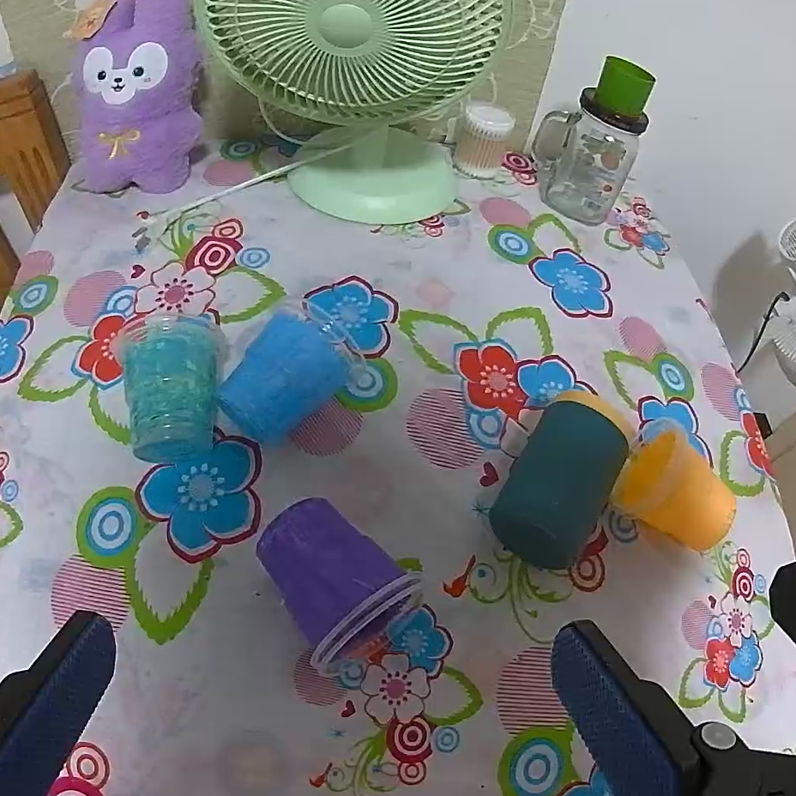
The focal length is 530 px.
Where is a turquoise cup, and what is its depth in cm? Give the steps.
Location: (169, 383)
Opposite edges: (125, 391), (217, 388)
Apparent span = sqrt((217 - 125)^2 + (391 - 388)^2) = 92 px
Real span: about 5.9 cm
Depth = focal length * real span / apparent span = 530 * 5.9 / 92 = 34.0 cm
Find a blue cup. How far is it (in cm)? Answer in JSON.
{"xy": [282, 376], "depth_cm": 31.6}
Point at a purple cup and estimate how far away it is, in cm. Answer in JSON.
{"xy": [328, 583], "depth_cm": 25.6}
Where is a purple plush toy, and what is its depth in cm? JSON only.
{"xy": [138, 94], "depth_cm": 38.5}
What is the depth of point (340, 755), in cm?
27.5
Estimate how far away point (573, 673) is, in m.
0.097
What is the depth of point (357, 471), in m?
0.352
